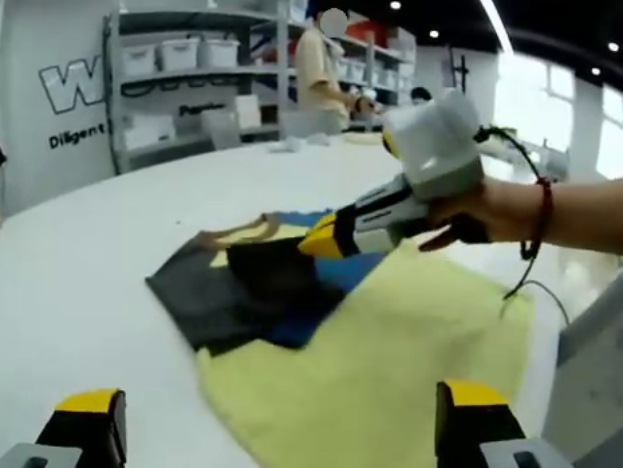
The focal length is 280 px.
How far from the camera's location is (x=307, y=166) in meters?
0.850

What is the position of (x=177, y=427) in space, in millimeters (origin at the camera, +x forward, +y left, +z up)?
(157, 96, -141)

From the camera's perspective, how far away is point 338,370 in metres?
0.220

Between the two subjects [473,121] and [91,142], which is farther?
[91,142]

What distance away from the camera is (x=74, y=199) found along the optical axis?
63.3cm

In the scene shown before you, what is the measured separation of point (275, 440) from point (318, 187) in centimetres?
56.8

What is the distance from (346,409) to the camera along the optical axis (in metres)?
0.186

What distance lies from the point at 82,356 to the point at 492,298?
1.575 ft

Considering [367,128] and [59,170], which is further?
[367,128]

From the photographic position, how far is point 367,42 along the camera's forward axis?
312.5 centimetres

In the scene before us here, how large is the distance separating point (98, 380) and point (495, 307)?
0.441 metres

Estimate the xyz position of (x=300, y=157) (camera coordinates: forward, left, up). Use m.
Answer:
(0.982, 0.034, 0.270)

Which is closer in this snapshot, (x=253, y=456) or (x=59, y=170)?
(x=253, y=456)

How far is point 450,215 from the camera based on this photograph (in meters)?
0.214

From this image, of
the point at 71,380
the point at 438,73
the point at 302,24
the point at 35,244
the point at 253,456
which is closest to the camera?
the point at 253,456

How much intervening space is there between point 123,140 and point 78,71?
39.11 inches

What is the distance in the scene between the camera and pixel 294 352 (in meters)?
0.236

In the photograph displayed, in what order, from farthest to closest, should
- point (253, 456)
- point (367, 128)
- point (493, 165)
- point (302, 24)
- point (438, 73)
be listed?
point (438, 73) > point (367, 128) > point (302, 24) > point (493, 165) > point (253, 456)

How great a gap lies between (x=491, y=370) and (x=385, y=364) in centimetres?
11.3

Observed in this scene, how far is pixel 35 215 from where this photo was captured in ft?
1.762

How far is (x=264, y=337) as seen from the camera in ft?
0.805

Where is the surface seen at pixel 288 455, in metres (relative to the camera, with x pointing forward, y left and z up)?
(0.149, 0.011, -0.148)

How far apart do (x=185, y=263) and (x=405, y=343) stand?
282 mm
